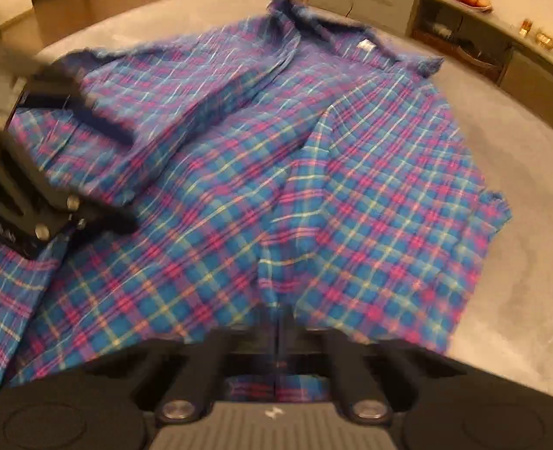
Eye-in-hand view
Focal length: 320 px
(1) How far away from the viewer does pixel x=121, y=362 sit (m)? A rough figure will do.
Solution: Around 0.07 meters.
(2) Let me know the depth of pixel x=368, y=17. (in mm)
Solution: Around 1404 millimeters.
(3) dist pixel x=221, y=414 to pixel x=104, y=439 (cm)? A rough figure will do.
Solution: Around 2 centimeters.
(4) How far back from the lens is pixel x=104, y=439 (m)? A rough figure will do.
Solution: Around 0.04 meters.
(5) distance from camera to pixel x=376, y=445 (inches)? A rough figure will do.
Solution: Around 2 inches.
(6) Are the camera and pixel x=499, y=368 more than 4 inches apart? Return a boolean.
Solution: True
